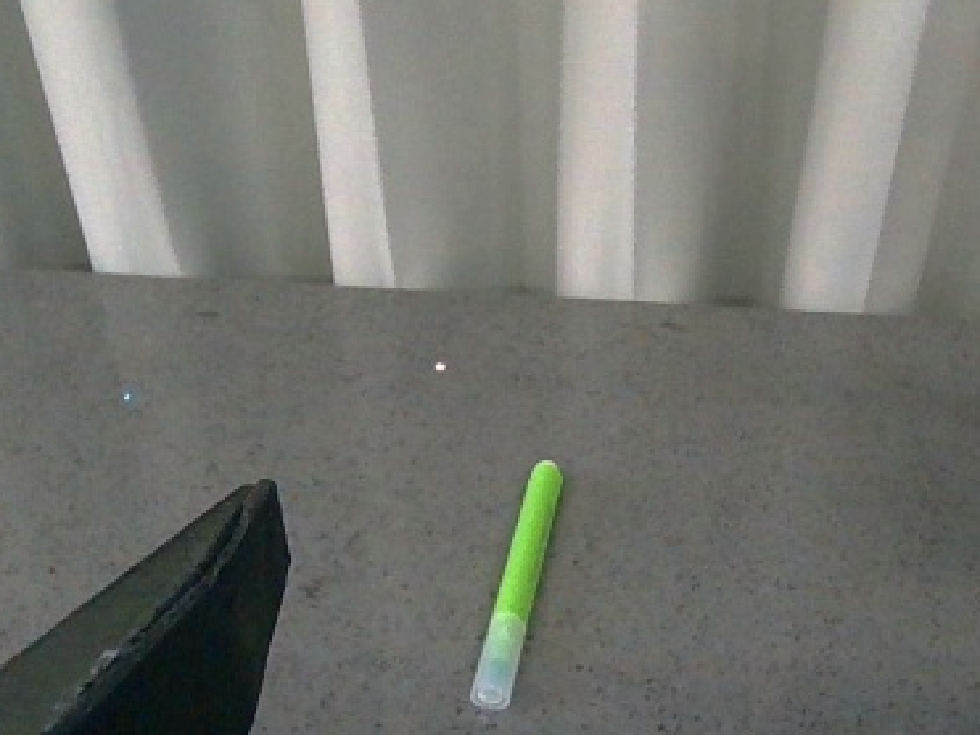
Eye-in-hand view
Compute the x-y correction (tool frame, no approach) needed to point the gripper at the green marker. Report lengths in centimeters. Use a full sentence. The horizontal and vertical correction to target the green marker is 5.0 centimetres left and 26.6 centimetres down.
